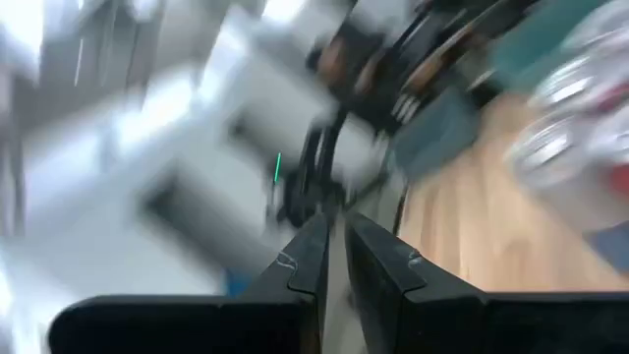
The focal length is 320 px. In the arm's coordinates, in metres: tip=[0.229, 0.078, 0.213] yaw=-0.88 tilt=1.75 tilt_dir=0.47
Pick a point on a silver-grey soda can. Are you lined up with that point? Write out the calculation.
Silver-grey soda can: pixel (560, 171)
Where the gripper would land if lowered vertically: below the image
Offset right in the image ≈ 0.109 m
Offset up in the image ≈ 0.099 m
Image right, in the arm's axes = (cos(yaw), sin(yaw)) = (cos(-0.88), sin(-0.88)) = (0.637, -0.771)
Image up, in the arm's axes = (-sin(yaw), cos(yaw)) = (0.771, 0.637)
Move = offset right × image right + offset up × image up = 0.109 × (0.637, -0.771) + 0.099 × (0.771, 0.637) = (0.146, -0.021) m
Target = tip + move = (0.229, 0.078) + (0.146, -0.021) = (0.375, 0.057) m
Length of the move = √(0.146² + (-0.021)²) = 0.148 m
Lined up (within 0.02 m)? 0.148 ≥ 0.02, so no
